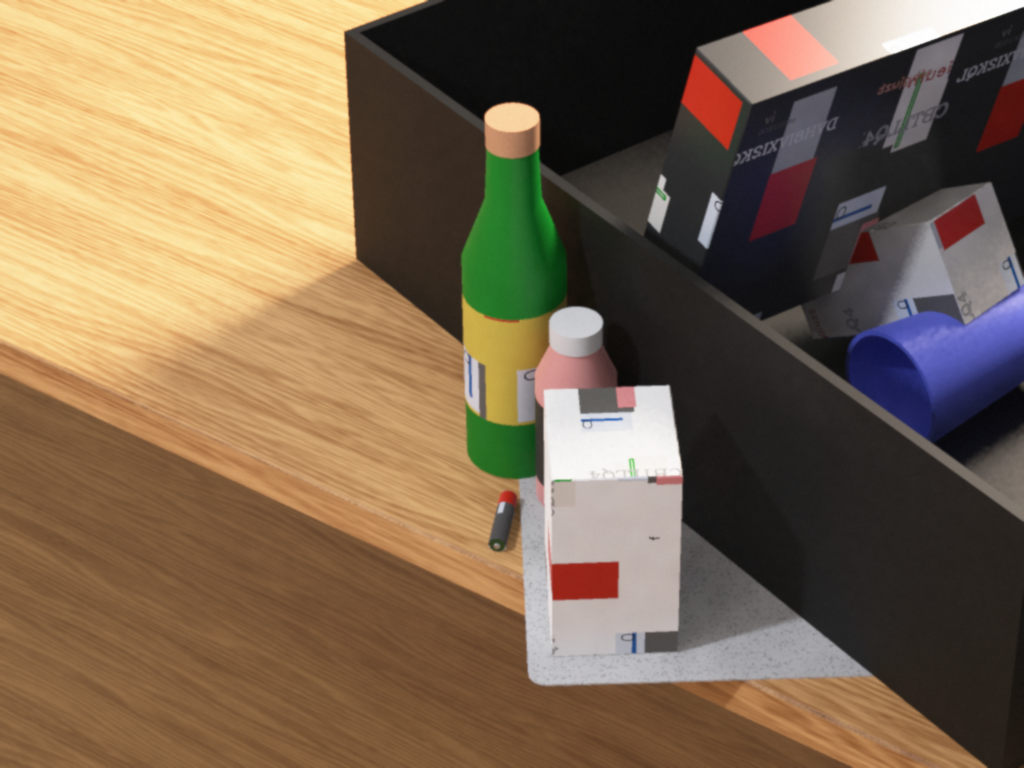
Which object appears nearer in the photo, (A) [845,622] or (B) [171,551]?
(A) [845,622]

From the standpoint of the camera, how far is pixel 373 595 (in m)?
2.86

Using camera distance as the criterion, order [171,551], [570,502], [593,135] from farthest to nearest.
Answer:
[171,551] → [593,135] → [570,502]

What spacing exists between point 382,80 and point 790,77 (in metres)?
0.31

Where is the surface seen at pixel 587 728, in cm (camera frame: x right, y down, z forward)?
(6.9, 31.5, 271.2)

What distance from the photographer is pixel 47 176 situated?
6.617 ft

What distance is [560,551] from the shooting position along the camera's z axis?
1.58 m

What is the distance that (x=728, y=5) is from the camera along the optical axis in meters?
2.02

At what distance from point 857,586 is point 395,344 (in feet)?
1.30

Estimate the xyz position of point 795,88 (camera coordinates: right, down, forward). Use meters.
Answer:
(0.154, -0.160, 1.606)

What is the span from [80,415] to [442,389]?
134.2 centimetres

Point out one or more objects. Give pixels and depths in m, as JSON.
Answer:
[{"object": "bottle", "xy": [509, 296], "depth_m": 1.667}, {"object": "box", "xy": [924, 265], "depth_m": 1.739}]

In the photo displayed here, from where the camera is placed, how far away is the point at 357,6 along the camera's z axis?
219.6cm

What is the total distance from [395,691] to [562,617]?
1169 mm

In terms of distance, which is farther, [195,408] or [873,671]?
[195,408]

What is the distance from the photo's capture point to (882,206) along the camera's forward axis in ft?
5.76

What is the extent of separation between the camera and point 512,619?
2.83 m

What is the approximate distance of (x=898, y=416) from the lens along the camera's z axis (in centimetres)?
177.5
